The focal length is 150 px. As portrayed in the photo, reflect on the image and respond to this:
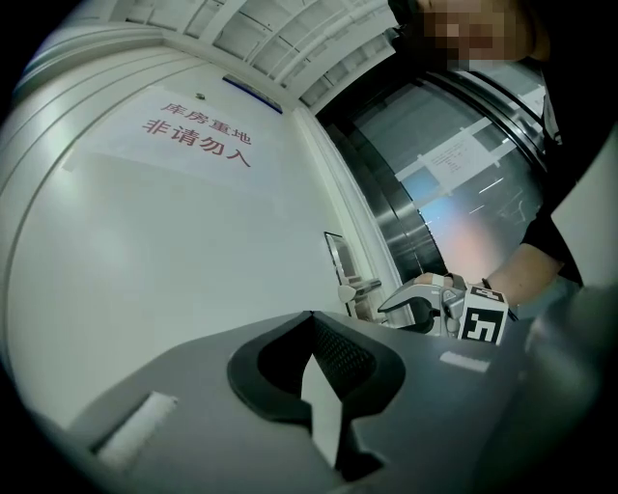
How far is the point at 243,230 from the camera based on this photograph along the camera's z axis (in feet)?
0.563

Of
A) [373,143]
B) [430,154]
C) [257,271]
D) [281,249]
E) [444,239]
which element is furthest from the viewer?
[373,143]

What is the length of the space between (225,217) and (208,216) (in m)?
0.021

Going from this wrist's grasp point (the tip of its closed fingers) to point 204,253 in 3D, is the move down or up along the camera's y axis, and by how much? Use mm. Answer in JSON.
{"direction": "up", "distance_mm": 45}

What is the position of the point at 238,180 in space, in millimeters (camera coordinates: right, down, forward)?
(-111, -96, 195)

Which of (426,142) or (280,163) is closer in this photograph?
(280,163)

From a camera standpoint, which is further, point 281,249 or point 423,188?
point 423,188

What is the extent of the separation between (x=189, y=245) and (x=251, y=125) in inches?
13.80

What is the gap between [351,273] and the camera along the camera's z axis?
30.0cm

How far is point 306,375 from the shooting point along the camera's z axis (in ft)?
0.453

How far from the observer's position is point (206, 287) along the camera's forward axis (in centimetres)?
11.6

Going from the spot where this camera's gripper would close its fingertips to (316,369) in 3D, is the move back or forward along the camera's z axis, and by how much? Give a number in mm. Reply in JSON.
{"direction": "forward", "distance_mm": 42}

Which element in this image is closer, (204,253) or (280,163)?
(204,253)

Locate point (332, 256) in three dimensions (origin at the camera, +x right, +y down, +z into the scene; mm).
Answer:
(42, 23, 287)

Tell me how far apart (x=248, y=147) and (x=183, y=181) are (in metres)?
0.170

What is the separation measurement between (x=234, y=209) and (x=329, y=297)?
0.194 meters

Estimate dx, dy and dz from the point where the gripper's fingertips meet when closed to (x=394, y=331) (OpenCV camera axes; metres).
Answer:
(0.037, -0.006, -0.044)

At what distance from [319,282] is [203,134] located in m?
0.318

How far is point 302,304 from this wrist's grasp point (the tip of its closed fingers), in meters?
0.083

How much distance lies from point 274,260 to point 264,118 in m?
0.476

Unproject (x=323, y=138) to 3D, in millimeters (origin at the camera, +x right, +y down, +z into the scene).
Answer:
(53, -490, 580)

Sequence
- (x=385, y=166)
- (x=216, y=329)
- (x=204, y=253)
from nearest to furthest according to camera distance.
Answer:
(x=216, y=329), (x=204, y=253), (x=385, y=166)

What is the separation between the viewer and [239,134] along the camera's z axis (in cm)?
24.5

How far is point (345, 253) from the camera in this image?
321mm

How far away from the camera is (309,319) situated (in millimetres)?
101

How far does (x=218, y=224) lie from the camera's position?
15.0 cm

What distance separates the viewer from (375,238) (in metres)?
0.393
